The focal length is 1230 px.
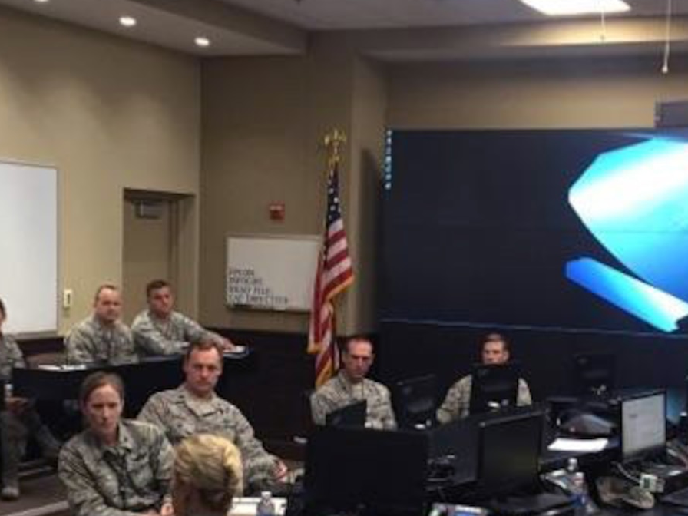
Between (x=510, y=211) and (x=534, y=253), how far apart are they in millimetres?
369

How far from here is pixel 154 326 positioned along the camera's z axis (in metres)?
8.58

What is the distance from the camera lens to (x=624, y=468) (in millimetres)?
5131

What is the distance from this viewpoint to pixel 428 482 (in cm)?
427

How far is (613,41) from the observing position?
879 centimetres

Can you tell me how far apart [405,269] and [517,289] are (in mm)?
923

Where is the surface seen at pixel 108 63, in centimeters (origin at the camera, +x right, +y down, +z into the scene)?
(-171, -141, 937)

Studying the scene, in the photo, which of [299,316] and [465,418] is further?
[299,316]

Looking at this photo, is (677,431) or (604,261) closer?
(677,431)

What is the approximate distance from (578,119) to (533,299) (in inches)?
58.0

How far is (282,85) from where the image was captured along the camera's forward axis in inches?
393

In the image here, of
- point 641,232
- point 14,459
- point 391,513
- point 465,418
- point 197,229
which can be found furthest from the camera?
point 197,229

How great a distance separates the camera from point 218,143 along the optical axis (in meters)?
10.3

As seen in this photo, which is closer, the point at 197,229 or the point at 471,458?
the point at 471,458

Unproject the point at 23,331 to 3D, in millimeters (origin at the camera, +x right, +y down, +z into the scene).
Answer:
(-2172, 509, 8580)

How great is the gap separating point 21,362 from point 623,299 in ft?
13.6

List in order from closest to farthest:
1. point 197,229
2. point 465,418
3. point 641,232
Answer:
1. point 465,418
2. point 641,232
3. point 197,229

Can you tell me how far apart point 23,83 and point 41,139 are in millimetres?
389

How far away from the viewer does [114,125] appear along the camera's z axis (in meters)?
9.44

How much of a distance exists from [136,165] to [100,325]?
6.13 feet

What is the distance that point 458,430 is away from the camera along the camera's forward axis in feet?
15.9

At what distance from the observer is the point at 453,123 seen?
9963 mm

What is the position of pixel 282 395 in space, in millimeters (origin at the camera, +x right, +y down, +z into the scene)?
(-487, 1102, 9913)
